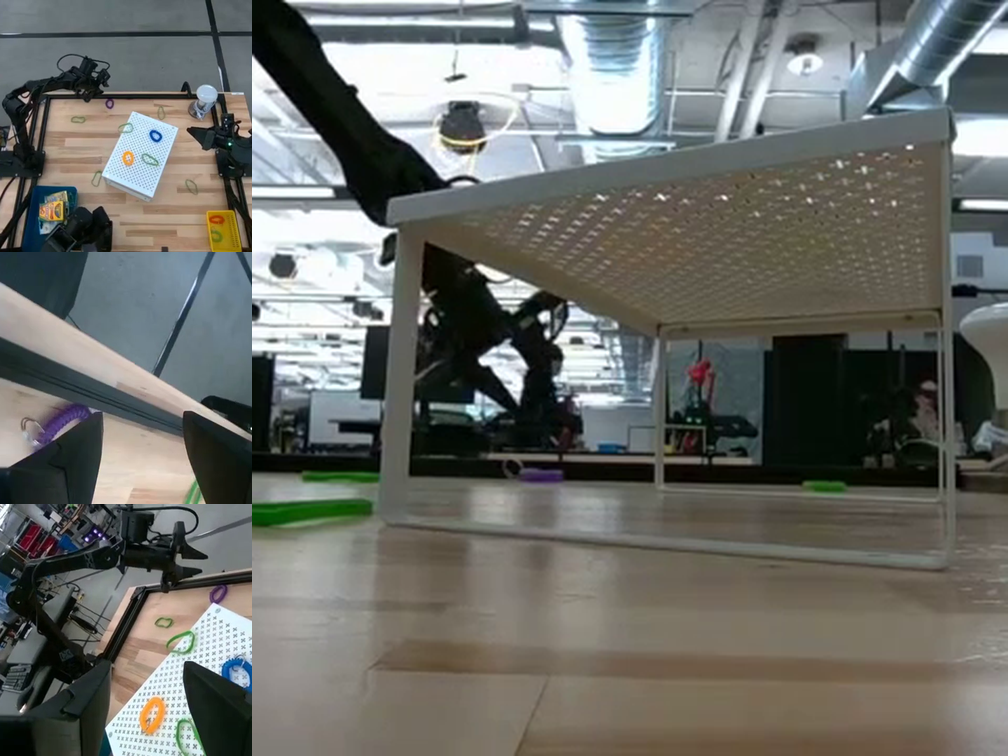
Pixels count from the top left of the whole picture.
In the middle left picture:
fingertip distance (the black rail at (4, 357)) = 80mm
